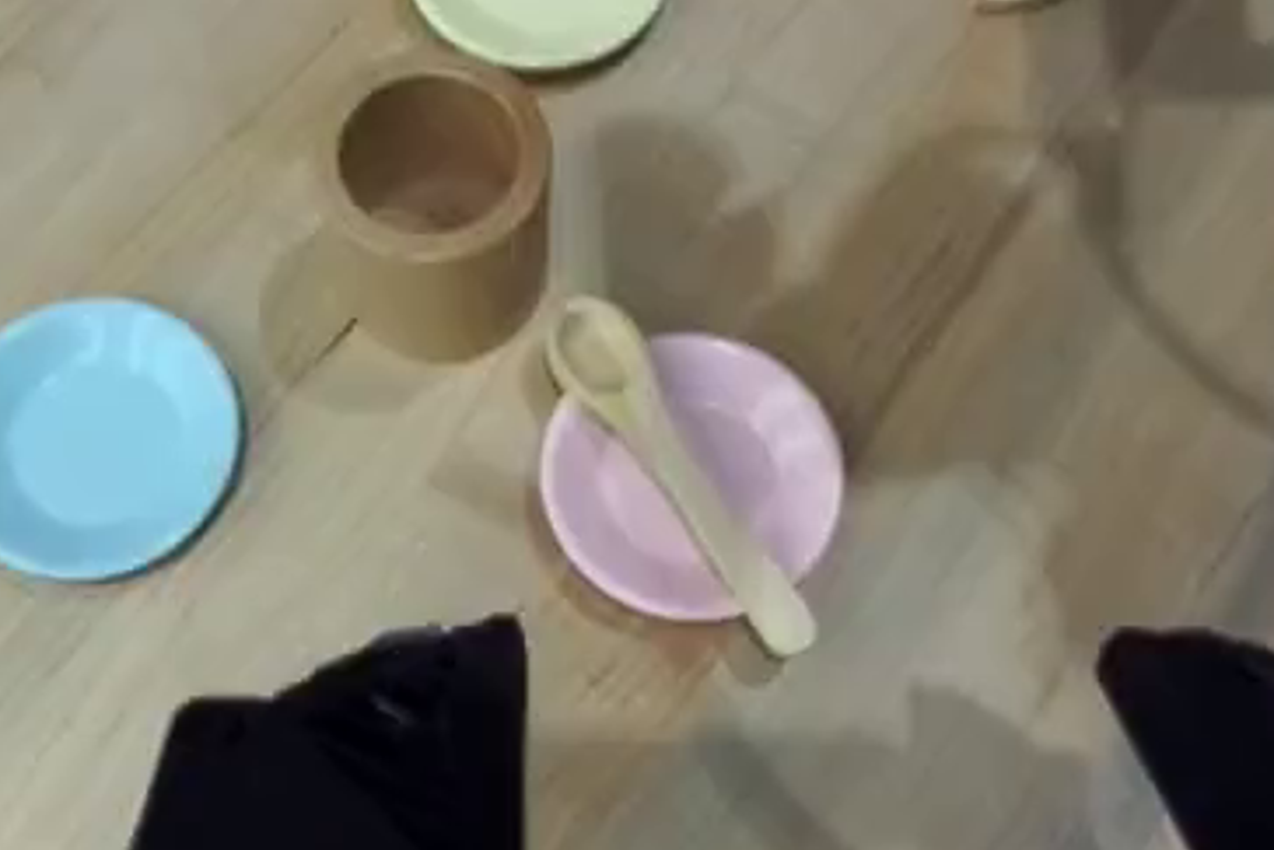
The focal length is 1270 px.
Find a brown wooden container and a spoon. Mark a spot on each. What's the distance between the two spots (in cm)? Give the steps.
Brown wooden container: at (442, 148), depth ≈ 33.7 cm
Spoon: at (596, 344), depth ≈ 33.9 cm
Difference in the image plane ≈ 6.6 cm
Depth difference = 33.9 − 33.7 = 0.2 cm
Straight-line distance = √(difference in the image plane² + depth difference²) = √(6.6² + 0.2²) = 6.6 cm
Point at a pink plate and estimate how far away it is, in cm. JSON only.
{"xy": [754, 418], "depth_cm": 34.3}
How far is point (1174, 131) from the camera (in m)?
0.373
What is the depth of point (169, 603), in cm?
33.6
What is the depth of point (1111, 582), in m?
0.338
